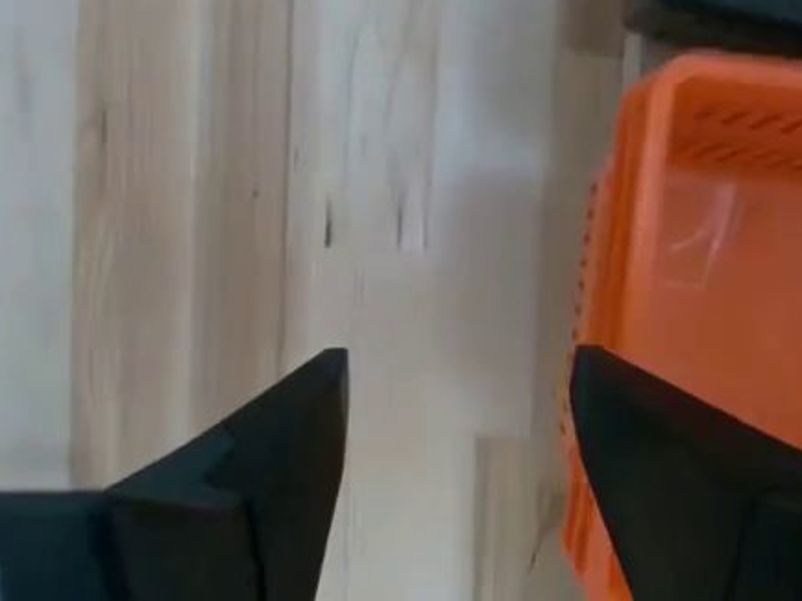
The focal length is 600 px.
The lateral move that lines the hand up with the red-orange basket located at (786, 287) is 0.111 m to the right.
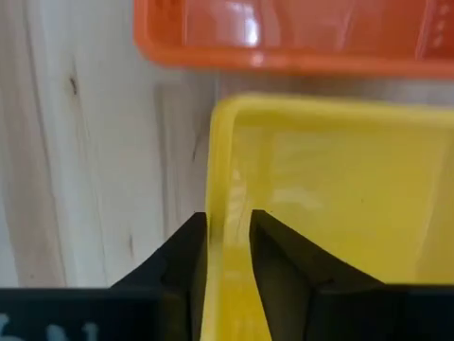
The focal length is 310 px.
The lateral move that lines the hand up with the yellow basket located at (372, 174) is 0.096 m to the right.
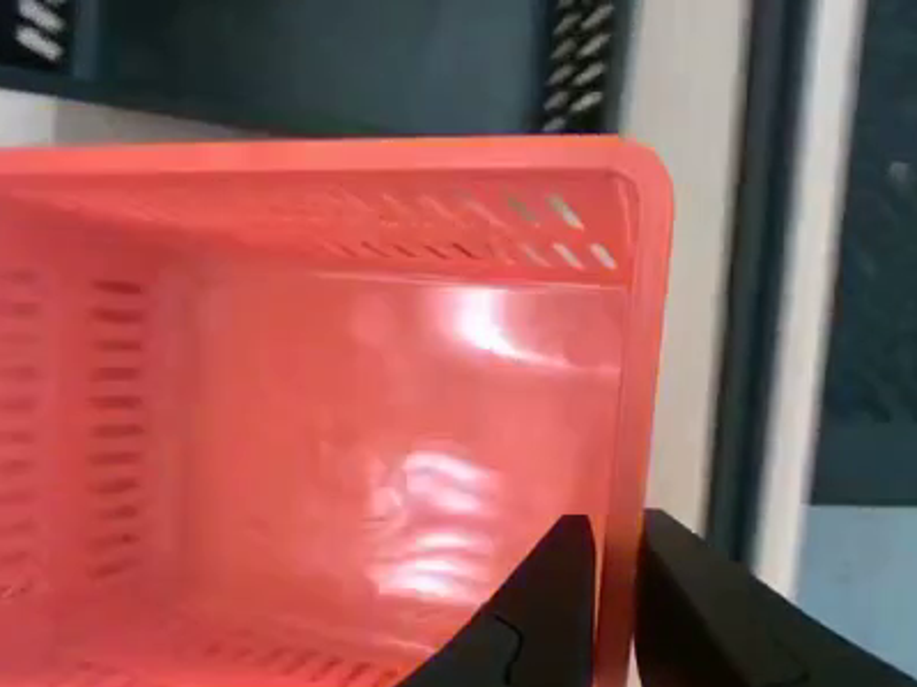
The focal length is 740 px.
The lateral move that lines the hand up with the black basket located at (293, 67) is 0.086 m to the left.
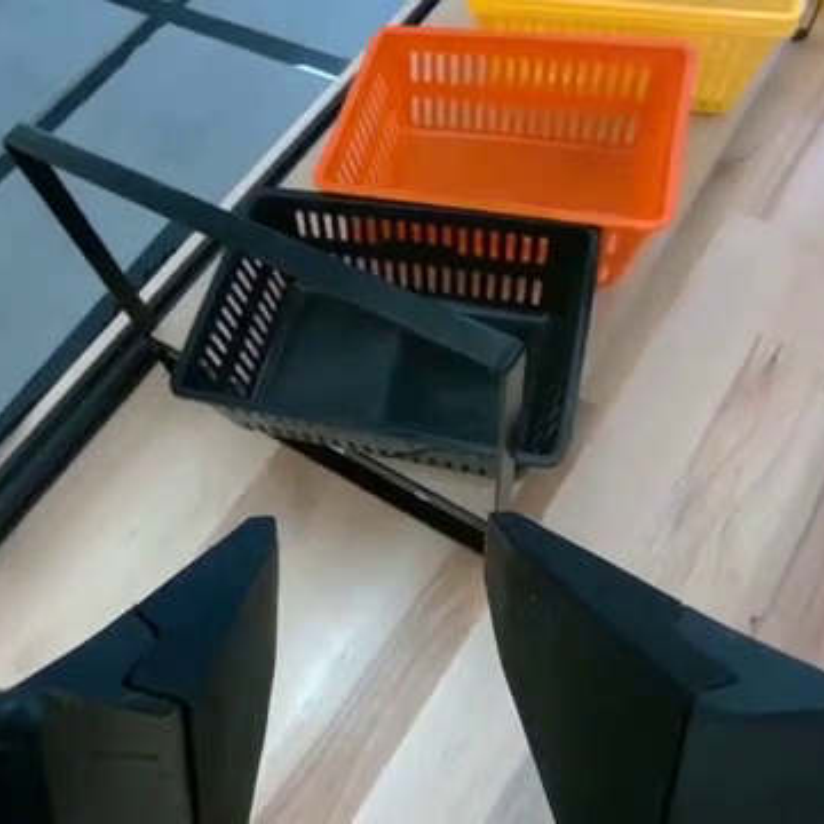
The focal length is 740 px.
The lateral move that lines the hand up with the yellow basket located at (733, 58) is 0.210 m to the right.
